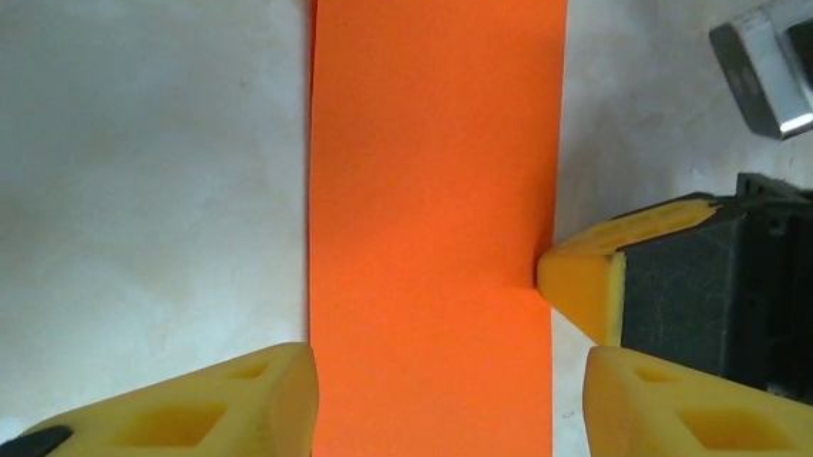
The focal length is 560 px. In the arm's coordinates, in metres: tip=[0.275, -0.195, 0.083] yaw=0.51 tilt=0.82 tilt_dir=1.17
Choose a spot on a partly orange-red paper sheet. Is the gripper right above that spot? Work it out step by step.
Partly orange-red paper sheet: at (437, 57)
Where the gripper would land: (280, 299)
Gap right in the image ≈ 0.049 m
Gap up in the image ≈ 0.070 m
Image right, in the arm's axes = (cos(yaw), sin(yaw)) = (cos(0.51), sin(0.51)) = (0.873, 0.488)
Image up, in the arm's axes = (-sin(yaw), cos(yaw)) = (-0.488, 0.873)
Move = gap right × image right + gap up × image up = 0.049 × (0.873, 0.488) + 0.070 × (-0.488, 0.873) = (0.009, 0.085) m
New position = tip + move = (0.275, -0.195) + (0.009, 0.085) = (0.284, -0.110) m
Distance to move = √(0.009² + 0.085²) = 0.085 m
Lined up (within 0.02 m)? 0.085 ≥ 0.02, so no
